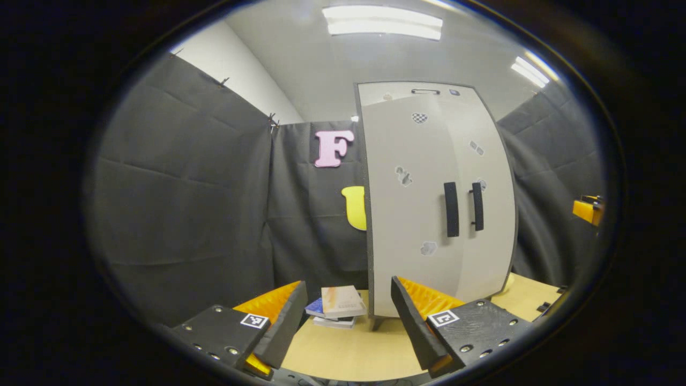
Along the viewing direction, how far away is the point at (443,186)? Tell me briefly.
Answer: Maybe 16.6 in.
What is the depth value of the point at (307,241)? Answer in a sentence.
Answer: I'd estimate 46.0 in.
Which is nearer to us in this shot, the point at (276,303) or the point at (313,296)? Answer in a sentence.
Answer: The closer one is the point at (276,303).
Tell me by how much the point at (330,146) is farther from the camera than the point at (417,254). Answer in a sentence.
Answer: The point at (330,146) sits 34.7 in further back.
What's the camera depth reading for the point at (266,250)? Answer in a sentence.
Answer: That's 43.6 in.
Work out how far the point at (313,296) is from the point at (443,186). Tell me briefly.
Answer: About 49.1 in apart.
